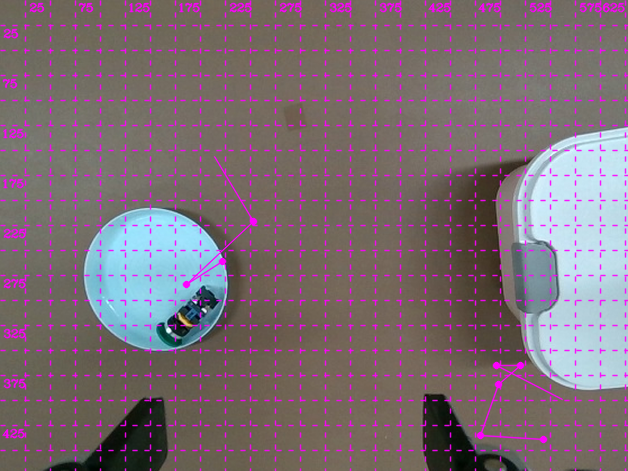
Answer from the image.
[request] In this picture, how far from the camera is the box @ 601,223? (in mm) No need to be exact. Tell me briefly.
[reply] About 371 millimeters from the camera.
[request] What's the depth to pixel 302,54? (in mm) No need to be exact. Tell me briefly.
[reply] Estimated at 521 millimeters.
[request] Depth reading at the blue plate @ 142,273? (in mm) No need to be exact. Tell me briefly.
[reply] Close to 569 millimeters.
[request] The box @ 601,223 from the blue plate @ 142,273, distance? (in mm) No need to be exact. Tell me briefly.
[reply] My estimate is 518 millimeters.
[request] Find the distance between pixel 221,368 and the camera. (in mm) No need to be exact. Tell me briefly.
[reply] Around 579 millimeters.
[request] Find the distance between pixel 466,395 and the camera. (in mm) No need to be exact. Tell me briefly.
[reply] It's 558 millimeters away.
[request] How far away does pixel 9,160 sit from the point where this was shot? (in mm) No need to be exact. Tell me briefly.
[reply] Approximately 567 millimeters.
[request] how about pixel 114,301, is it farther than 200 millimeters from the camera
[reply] Yes.
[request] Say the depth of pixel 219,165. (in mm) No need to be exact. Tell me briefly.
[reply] Looks like 546 millimeters.
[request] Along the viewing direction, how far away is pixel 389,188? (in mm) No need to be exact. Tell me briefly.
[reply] Close to 533 millimeters.
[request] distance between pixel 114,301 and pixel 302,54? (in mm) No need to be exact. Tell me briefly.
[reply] About 398 millimeters.
